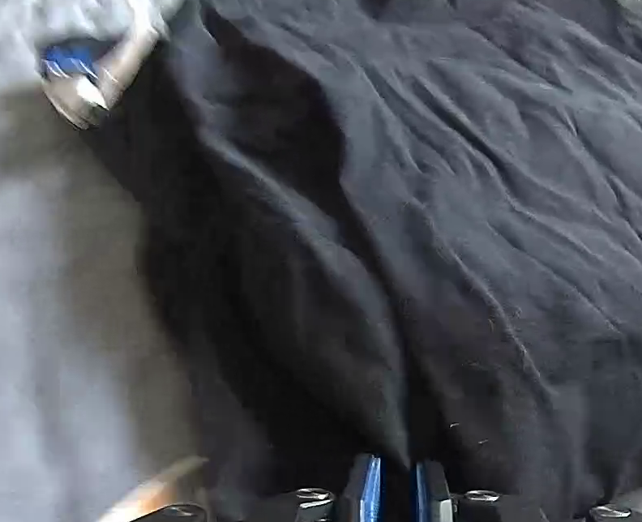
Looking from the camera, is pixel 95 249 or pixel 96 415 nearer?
pixel 96 415

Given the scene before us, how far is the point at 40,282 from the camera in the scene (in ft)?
0.733

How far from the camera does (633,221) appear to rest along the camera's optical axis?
23.7 cm

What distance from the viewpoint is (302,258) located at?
0.179 meters

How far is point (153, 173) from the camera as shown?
0.803 feet

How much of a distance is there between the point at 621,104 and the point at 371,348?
0.808 ft

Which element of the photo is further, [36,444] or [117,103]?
[117,103]

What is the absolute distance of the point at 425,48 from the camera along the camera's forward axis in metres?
0.332

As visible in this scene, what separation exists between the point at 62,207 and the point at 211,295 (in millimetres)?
99

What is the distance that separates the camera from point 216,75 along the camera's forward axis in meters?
0.256

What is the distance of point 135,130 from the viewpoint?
25.9 cm

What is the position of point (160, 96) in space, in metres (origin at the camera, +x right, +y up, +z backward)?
(-0.071, 0.072, -0.253)

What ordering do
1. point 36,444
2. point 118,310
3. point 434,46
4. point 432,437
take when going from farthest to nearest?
point 434,46 → point 118,310 → point 36,444 → point 432,437

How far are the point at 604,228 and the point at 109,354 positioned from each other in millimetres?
198

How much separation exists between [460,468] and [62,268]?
0.170 m

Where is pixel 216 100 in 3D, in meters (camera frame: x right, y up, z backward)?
(-0.043, 0.066, -0.241)

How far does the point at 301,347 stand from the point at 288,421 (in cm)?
2.3

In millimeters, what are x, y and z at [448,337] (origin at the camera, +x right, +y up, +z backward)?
(35, -21, -163)

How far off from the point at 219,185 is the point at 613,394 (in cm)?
14.7

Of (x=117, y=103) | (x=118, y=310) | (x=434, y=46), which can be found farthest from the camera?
(x=434, y=46)

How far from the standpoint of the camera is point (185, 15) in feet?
0.943

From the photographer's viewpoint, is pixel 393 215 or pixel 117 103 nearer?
pixel 393 215

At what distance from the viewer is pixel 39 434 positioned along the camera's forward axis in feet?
0.591
